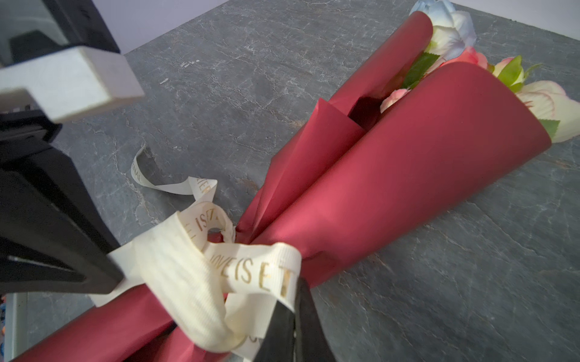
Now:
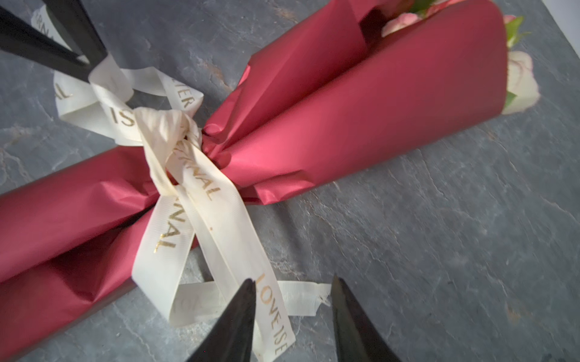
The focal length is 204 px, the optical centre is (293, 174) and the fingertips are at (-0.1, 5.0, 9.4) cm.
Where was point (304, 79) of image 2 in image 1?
[312, 168]
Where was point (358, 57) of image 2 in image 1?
[356, 138]
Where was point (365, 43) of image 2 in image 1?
[359, 126]
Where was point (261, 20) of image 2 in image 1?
[281, 134]
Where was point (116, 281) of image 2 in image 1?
out of view
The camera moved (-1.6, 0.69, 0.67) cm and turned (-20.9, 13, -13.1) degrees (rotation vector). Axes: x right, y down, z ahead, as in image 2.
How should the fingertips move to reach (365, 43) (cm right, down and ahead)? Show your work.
Match in image 1: (359, 126)
Lens distortion: small
With the camera's turn undone = (359, 126) rotated by (20.9, -13, 13.1) degrees = (336, 56)
Parallax in x = 336 − 365 = -29 px
Pixels from centre = 336 − 293 = 43 px
Depth = (focal length × move right − pixels from centre × move ahead) ÷ parallax = (204 × (-1.6) − 43 × 0.67) ÷ (-29) = (-326.4 − 28.81) ÷ (-29) = -355.21 ÷ (-29) = 12.2 cm
Right of the camera ≈ 4.3 cm
Down from the camera ≈ -7.3 cm
Offset = (right, down, depth) − fingertips = (4.3, -7.3, 12.2) − (-0.1, 5.0, 9.4) = (4.4, -12.3, 2.8) cm
Is that point where the fingertips would close? no
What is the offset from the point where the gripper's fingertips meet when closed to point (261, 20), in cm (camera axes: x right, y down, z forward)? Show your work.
Match in image 1: (281, 134)
Lens distortion: small, but non-square pixels can throw off triangulation
Depth by eye ≈ 21.6 cm
Right of the camera ≈ -3.4 cm
Down from the camera ≈ -15.4 cm
Offset = (right, down, depth) − fingertips = (-3.4, -15.4, 21.6) − (-0.1, 5.0, 9.4) = (-3.3, -20.4, 12.2) cm
Is that point where the fingertips would close? no
